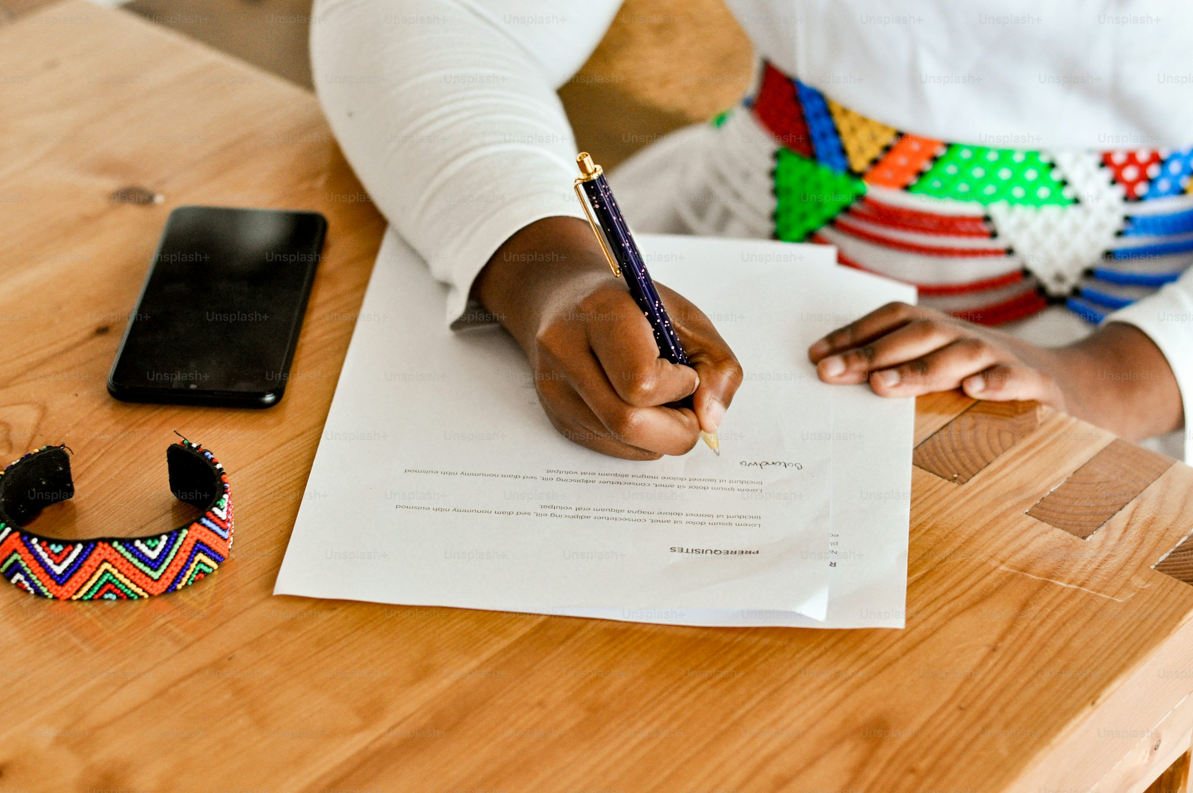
### How wide is the black smartphone from the gripper's point of view? Roughly is fine. Write numbers in words.
Eight centimetres.

### The length of the pen is what? Roughly is fine. Write numbers in words.
Thirteen centimetres.

### Roughly how long would you say the gold pen clip is? Roughly is fine. Write numbers in words.
Five centimetres.

### how wide would u say the pen is
Roughly is fine. Write numbers in words.
One centimetre.

### How far from the camera would you say the pen is? Roughly is fine. Write numbers in words.
Sixty-three centimetres.

